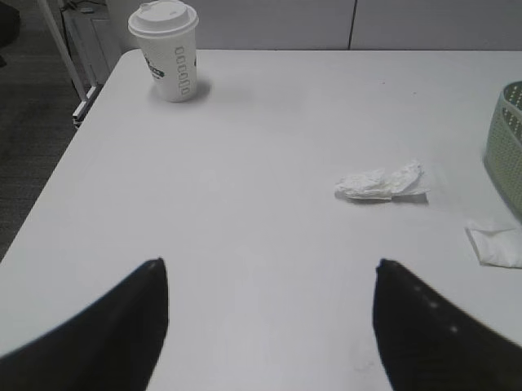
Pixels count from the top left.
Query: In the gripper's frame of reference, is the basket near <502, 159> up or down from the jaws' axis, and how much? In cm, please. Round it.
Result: down 6
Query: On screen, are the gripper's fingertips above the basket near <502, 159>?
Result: nope
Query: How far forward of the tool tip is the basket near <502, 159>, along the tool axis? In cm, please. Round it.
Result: 33
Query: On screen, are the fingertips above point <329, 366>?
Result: yep
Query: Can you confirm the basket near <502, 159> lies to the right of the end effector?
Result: yep
